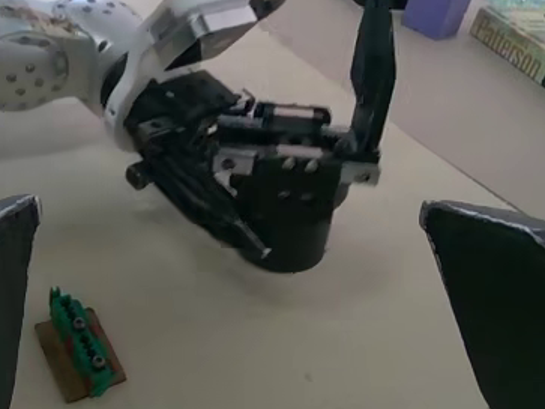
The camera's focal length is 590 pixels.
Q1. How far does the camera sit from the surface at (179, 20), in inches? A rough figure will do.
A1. approximately 10 inches

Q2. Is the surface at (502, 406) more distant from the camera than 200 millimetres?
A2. no

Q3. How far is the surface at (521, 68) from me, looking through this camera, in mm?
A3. approximately 625 millimetres

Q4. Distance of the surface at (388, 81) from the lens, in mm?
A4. approximately 241 millimetres

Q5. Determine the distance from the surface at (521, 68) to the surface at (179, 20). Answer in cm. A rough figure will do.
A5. approximately 47 centimetres

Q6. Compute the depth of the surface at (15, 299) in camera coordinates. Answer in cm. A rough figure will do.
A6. approximately 9 centimetres

